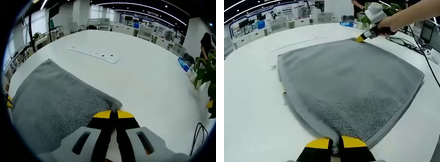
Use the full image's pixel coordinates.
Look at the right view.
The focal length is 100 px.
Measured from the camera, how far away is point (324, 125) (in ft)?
0.398

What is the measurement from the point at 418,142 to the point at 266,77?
0.343m

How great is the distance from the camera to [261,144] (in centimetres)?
9.7

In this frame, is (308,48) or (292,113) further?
(308,48)

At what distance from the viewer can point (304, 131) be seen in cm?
12.2

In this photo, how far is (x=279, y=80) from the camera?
0.212 metres

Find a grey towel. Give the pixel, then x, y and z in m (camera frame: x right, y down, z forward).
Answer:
(348, 82), at (0.031, 0.003, 0.193)

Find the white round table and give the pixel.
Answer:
(242, 113)

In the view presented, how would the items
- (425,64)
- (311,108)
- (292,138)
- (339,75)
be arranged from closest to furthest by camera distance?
1. (292,138)
2. (311,108)
3. (339,75)
4. (425,64)

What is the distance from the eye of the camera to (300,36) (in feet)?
1.725

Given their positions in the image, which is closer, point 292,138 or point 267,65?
point 292,138

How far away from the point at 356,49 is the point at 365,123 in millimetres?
287

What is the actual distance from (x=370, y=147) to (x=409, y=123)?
0.085 m

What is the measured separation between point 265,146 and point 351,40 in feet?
1.580

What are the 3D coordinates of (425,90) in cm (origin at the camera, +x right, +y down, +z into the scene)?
(25.1, 1.9, 19.1)

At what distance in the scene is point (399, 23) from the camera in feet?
0.850

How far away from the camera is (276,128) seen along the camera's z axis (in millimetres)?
121

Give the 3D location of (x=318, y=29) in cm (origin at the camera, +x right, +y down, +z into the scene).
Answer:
(-11.4, -39.9, 71.1)

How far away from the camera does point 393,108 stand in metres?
0.142
